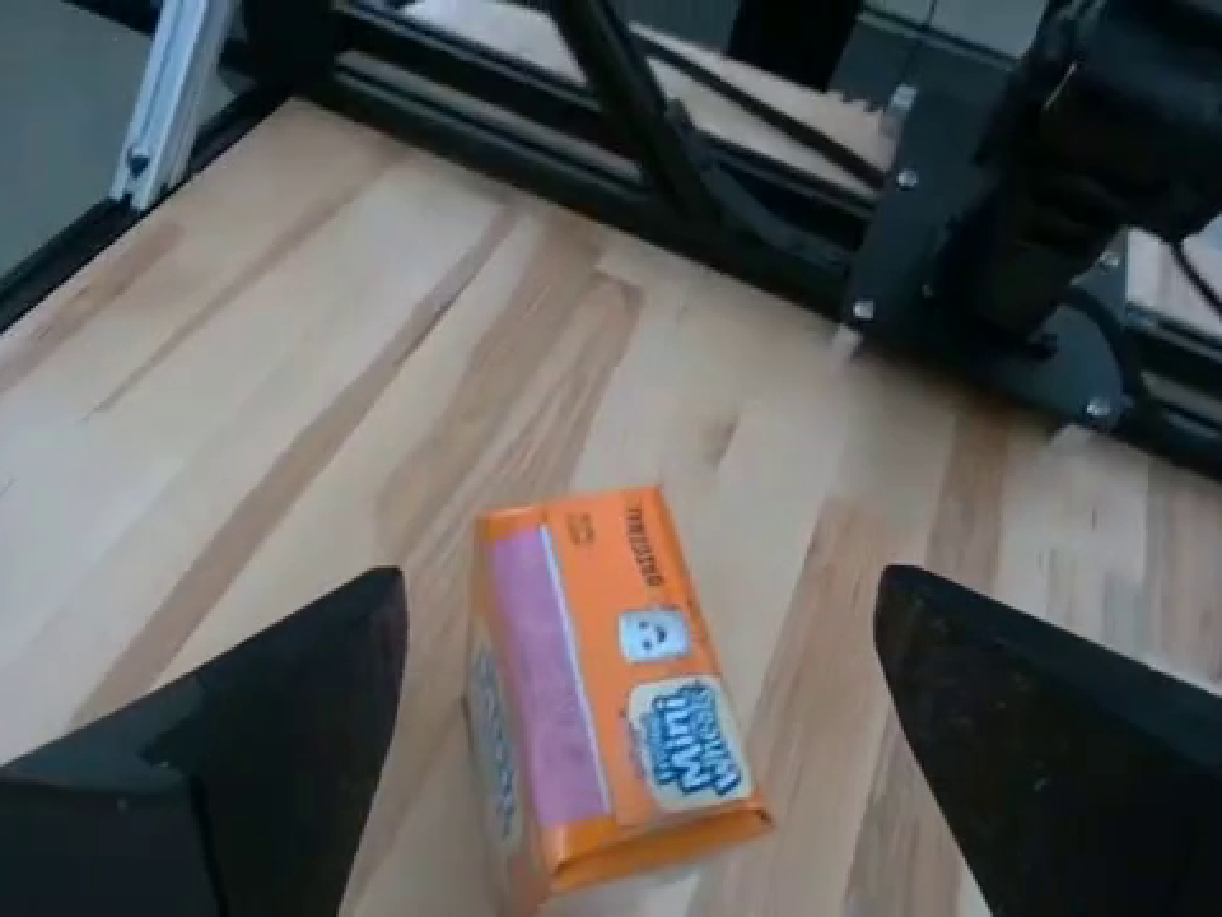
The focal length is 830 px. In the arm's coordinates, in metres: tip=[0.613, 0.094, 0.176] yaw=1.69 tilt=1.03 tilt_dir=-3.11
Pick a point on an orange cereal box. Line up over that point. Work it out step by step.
Orange cereal box: pixel (622, 793)
Where the gripper would land: (590, 721)
Error right in the image ≈ 0.006 m
Error up in the image ≈ -0.012 m
Image right, in the arm's axes = (cos(yaw), sin(yaw)) = (cos(1.69), sin(1.69)) = (-0.119, 0.993)
Image up, in the arm's axes = (-sin(yaw), cos(yaw)) = (-0.993, -0.119)
Move = error right × image right + error up × image up = 0.006 × (-0.119, 0.993) + (-0.012) × (-0.993, -0.119) = (0.011, 0.007) m
New position = tip + move = (0.613, 0.094) + (0.011, 0.007) = (0.624, 0.101) m
Distance to move = √(0.011² + 0.007²) = 0.013 m
Lined up before moving (within 0.02 m)? 0.013 < 0.02, so yes
